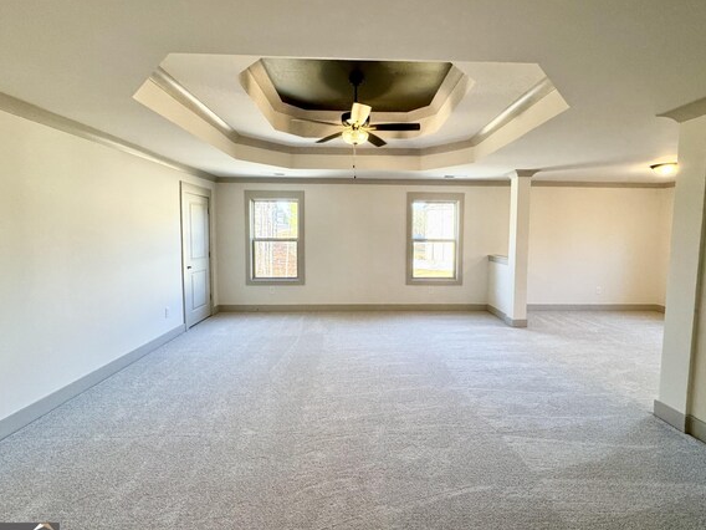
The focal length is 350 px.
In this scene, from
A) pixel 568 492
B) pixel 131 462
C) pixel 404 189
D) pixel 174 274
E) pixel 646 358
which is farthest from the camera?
pixel 404 189

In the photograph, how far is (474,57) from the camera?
1.84 meters

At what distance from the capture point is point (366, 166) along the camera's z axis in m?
5.20

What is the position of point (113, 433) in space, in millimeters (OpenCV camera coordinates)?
(-1712, 1205, 2614)

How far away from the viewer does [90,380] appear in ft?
11.0

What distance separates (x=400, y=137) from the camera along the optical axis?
452cm

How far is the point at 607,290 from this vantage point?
6.28m

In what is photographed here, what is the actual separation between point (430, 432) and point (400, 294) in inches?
155

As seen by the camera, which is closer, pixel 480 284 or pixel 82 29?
pixel 82 29

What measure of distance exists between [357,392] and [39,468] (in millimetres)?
2178

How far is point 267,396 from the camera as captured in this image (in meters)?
3.15

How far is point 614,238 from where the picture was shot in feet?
20.3

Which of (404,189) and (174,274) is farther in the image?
(404,189)

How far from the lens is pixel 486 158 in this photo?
429cm

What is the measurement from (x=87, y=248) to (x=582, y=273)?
7355 millimetres

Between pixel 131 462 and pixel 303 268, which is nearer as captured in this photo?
pixel 131 462

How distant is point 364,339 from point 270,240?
108 inches

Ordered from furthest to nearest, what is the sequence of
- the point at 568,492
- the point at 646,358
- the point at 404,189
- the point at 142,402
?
the point at 404,189
the point at 646,358
the point at 142,402
the point at 568,492

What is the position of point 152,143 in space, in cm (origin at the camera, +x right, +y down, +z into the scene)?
(-211, -129, 371)

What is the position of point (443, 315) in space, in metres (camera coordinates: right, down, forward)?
(1.60, 0.87, 6.04)

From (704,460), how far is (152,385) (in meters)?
4.35

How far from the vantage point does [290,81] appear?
3.34 meters

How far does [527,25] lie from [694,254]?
215 centimetres
